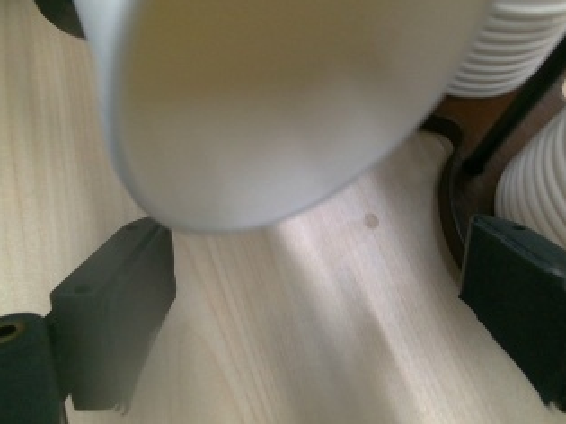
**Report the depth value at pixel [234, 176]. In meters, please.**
Its depth is about 0.090 m.

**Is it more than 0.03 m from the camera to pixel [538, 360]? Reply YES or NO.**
YES

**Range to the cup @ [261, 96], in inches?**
Approximately 3.9 in.

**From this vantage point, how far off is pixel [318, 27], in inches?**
Close to 3.8 in.

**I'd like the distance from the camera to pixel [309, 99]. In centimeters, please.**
Maybe 10.0 cm.

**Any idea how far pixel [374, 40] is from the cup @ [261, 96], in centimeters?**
Best guess: 3.0 cm.

